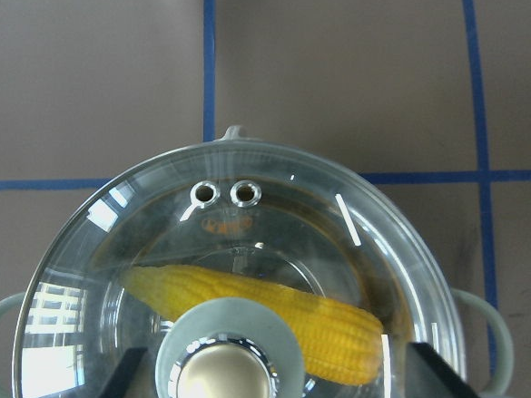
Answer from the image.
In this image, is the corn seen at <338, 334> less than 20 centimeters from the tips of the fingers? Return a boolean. True
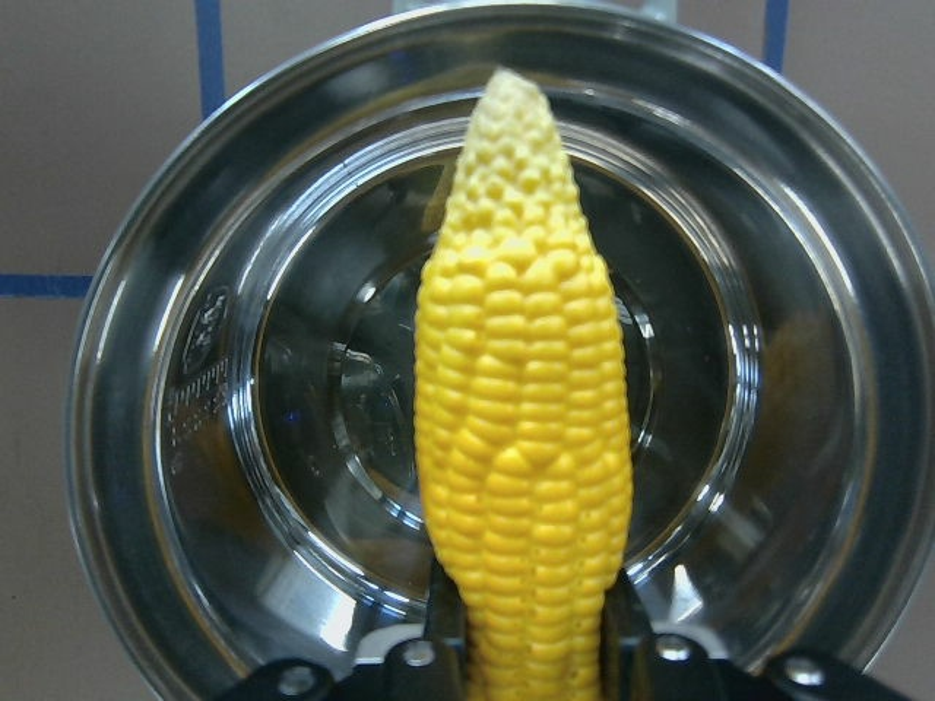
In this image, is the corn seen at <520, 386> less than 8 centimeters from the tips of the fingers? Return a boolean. True
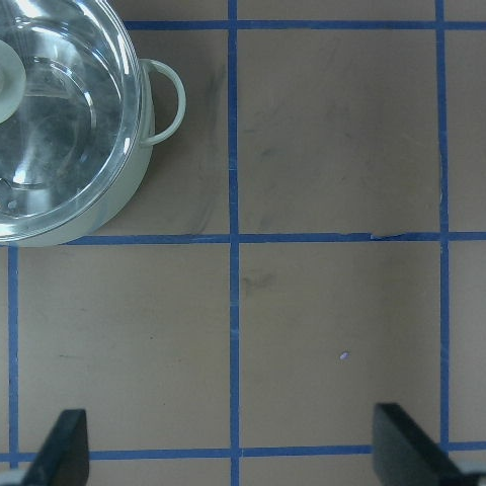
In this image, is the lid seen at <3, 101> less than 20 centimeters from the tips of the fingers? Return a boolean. False
